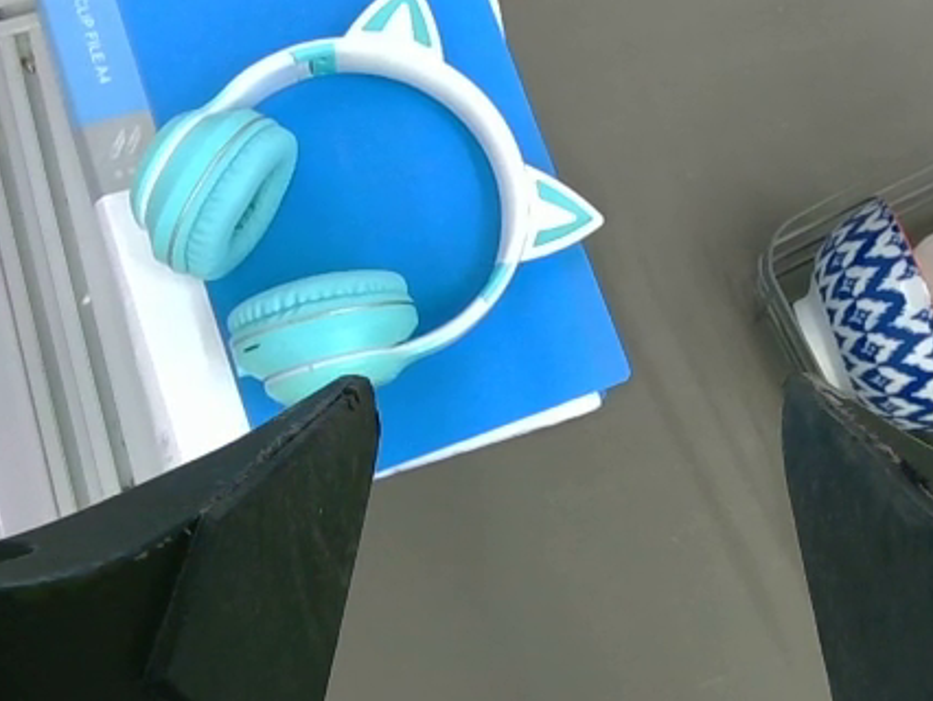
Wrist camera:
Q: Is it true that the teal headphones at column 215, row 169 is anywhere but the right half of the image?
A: yes
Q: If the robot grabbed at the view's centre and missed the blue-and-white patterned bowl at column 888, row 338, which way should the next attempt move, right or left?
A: right
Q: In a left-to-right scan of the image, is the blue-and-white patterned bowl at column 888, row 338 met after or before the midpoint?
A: after
